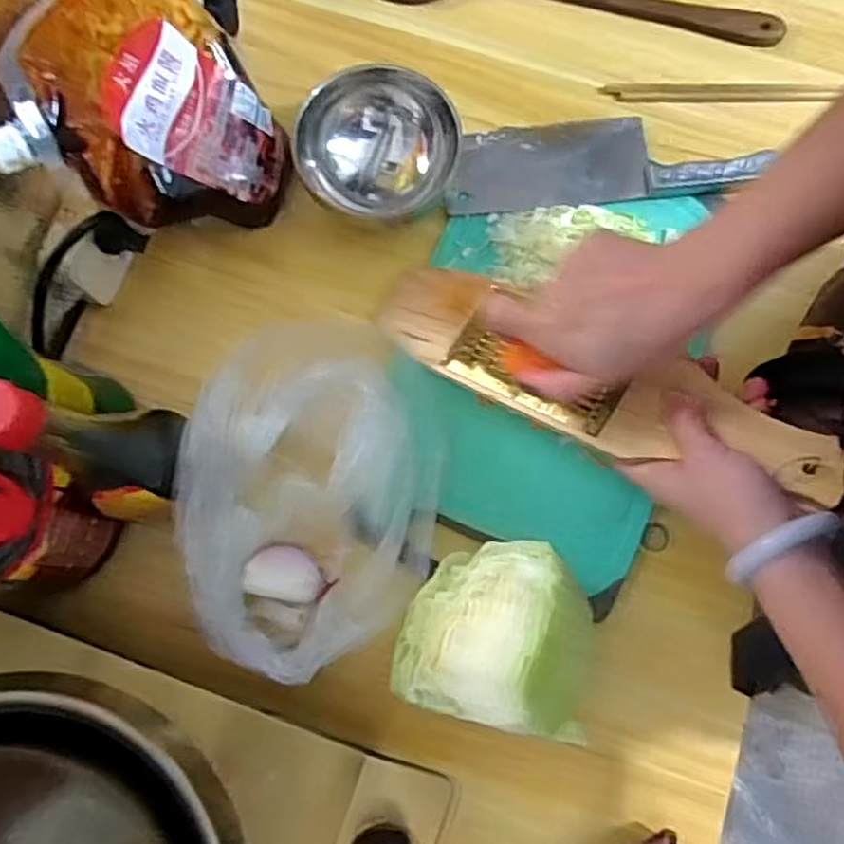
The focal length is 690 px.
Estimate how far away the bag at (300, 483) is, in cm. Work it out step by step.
Edge pixels: (305, 321), (305, 684)
Actual span ~ 26.2 cm
Span in pixels = 684 - 321 = 363 px
Depth = focal length * actual span / span in pixels = 690 * 26.2 / 363 = 49.8 cm
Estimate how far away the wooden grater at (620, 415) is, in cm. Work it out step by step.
Edge pixels: (384, 303), (843, 487)
Actual span ~ 34.5 cm
Span in pixels = sqrt((843 - 384)**2 + (487 - 303)**2) = 495 px
Depth = focal length * actual span / span in pixels = 690 * 34.5 / 495 = 48.1 cm
